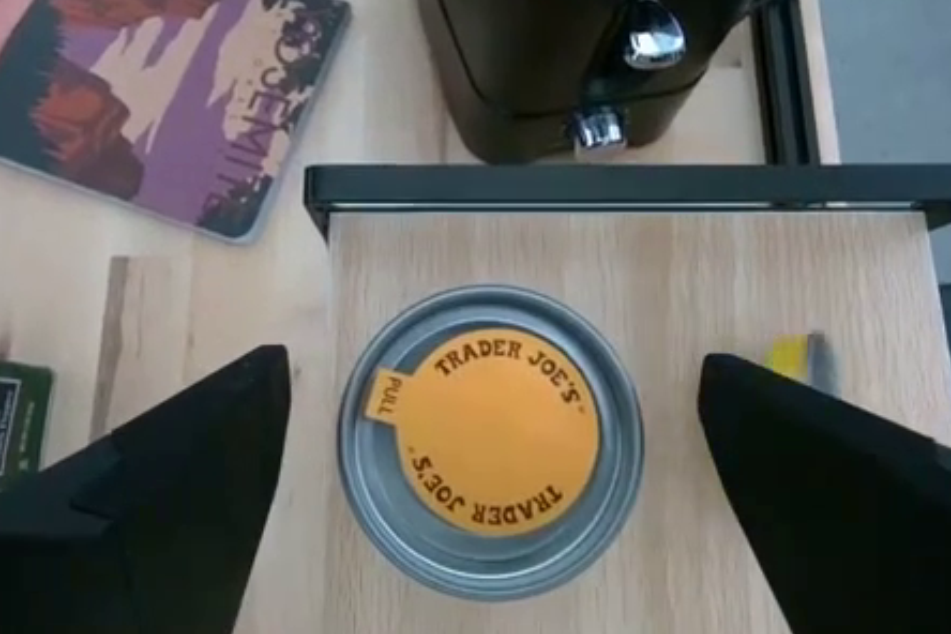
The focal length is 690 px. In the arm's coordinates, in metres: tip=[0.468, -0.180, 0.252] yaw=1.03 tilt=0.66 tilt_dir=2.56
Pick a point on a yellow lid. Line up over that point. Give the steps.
Yellow lid: pixel (489, 410)
Where the gripper would land: (500, 381)
Error right in the image ≈ -0.002 m
Error up in the image ≈ -0.005 m
Image right, in the arm's axes = (cos(yaw), sin(yaw)) = (cos(1.03), sin(1.03)) = (0.515, 0.857)
Image up, in the arm's axes = (-sin(yaw), cos(yaw)) = (-0.857, 0.515)
Move = error right * image right + error up * image up = -0.002 * (0.515, 0.857) + (-0.005) * (-0.857, 0.515) = (0.003, -0.004) m
New position = tip + move = (0.468, -0.180) + (0.003, -0.004) = (0.471, -0.184) m
Distance to move = sqrt(0.003^2 + (-0.004)^2) = 0.005 m
Already lined up (within 0.02 m)? 0.005 < 0.02, so yes
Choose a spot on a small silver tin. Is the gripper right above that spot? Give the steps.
Small silver tin: pixel (470, 566)
Where the gripper would land: (500, 381)
Error right in the image ≈ -0.005 m
Error up in the image ≈ -0.027 m
Image right, in the arm's axes = (cos(yaw), sin(yaw)) = (cos(1.03), sin(1.03)) = (0.515, 0.857)
Image up, in the arm's axes = (-sin(yaw), cos(yaw)) = (-0.857, 0.515)
Move = error right * image right + error up * image up = -0.005 * (0.515, 0.857) + (-0.027) * (-0.857, 0.515) = (0.021, -0.018) m
New position = tip + move = (0.468, -0.180) + (0.021, -0.018) = (0.489, -0.198) m
Distance to move = sqrt(0.021^2 + (-0.018)^2) = 0.028 m
Lined up (within 0.02 m)? 0.028 >= 0.02, so no
